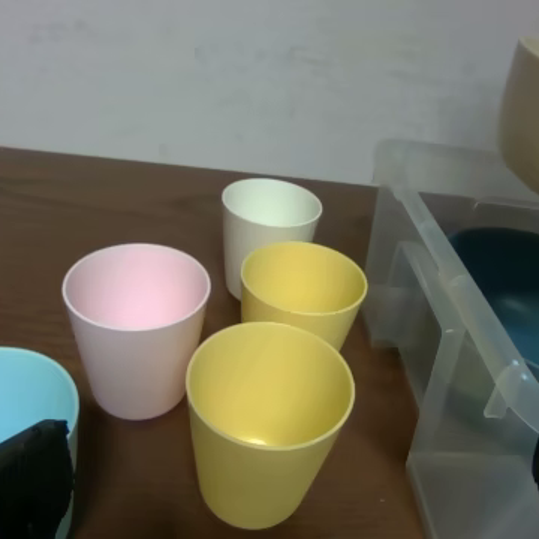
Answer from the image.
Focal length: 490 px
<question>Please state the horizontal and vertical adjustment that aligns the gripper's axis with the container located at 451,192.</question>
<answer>Right by 12.5 cm, down by 4.1 cm</answer>
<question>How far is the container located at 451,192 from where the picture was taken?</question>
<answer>~38.5 cm</answer>
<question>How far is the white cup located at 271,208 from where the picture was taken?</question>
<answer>~39.0 cm</answer>
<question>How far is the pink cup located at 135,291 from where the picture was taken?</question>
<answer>~29.5 cm</answer>
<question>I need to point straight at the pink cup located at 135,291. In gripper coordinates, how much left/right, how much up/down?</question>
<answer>Left by 9.6 cm, down by 6.9 cm</answer>
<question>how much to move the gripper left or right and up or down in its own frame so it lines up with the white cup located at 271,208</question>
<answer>Left by 1.8 cm, down by 5.5 cm</answer>
